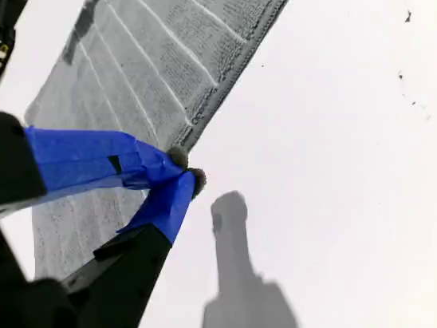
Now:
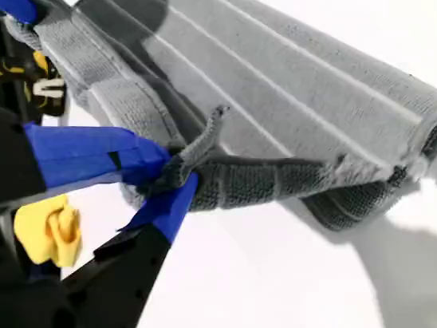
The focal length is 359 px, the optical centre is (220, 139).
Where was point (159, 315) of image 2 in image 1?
out of view
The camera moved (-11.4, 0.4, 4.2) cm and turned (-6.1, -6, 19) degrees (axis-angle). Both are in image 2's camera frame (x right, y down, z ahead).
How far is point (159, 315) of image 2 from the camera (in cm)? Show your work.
Same point in image 1: out of view, so can't triangulate
Depth by eye ≈ 38.8 cm
